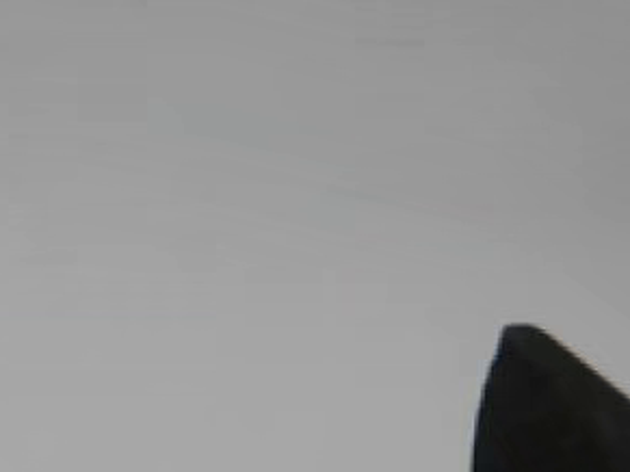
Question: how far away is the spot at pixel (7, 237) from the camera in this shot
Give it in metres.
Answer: 0.369

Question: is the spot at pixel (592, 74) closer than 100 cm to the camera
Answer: yes

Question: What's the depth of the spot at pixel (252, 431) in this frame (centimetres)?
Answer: 34.1

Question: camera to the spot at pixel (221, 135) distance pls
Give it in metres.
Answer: 0.412

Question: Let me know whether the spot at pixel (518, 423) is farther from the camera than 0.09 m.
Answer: yes

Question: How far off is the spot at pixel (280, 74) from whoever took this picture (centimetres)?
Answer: 43.7

